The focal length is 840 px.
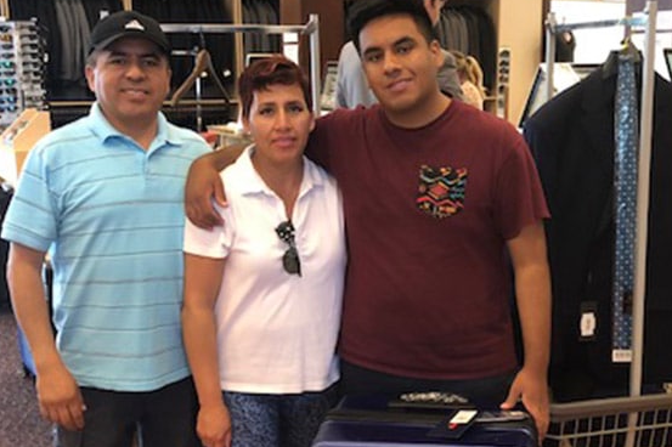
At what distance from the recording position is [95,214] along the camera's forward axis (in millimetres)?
1777

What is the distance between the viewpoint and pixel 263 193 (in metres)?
1.75

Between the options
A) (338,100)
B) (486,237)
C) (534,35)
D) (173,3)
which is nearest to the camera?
(486,237)

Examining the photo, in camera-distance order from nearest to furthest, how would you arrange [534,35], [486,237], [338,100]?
[486,237]
[338,100]
[534,35]

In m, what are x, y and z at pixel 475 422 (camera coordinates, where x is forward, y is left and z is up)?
(1.58, -0.26, -0.38)

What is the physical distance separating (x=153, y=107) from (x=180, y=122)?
240 inches

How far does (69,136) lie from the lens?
1.82 m

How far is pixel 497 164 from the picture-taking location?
1668 millimetres

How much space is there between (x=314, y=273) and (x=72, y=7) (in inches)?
238

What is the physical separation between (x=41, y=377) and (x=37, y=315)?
0.44ft

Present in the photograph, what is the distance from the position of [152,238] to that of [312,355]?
425 millimetres

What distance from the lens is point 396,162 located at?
1.72 meters

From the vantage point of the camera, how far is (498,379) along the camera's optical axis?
176cm

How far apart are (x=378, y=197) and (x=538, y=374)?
0.50m

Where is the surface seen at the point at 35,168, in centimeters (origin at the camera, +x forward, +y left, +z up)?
(179, 64, 12)

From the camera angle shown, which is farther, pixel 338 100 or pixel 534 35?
pixel 534 35

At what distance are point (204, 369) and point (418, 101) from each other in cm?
70

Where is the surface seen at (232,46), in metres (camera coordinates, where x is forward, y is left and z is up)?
(7.80, 0.95, 1.63)

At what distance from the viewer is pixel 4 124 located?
5.93 metres

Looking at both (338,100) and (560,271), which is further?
(338,100)

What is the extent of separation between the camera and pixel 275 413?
1804 mm

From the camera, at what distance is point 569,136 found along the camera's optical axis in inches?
77.9

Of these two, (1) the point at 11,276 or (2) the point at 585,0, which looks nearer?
(1) the point at 11,276
